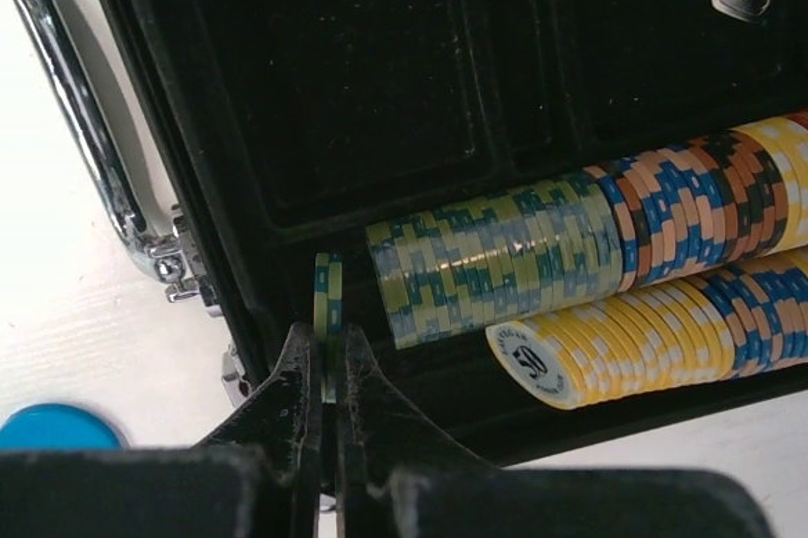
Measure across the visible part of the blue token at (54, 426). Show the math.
Physical span ≈ 4.2 cm
Endpoints: (3, 426), (111, 426)
Span in pixels = 111 - 3 = 108 px
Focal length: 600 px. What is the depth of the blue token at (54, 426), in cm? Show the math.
Distance = focal length × physical span / span in pixels = 600 × 4.2 / 108 = 23.3 cm
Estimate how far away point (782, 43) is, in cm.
18.0
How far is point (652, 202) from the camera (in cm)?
16.8
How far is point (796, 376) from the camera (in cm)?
20.4
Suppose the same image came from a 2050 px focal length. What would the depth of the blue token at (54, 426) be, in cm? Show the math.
Distance = focal length × physical span / span in pixels = 2050 × 4.2 / 108 = 79.7 cm
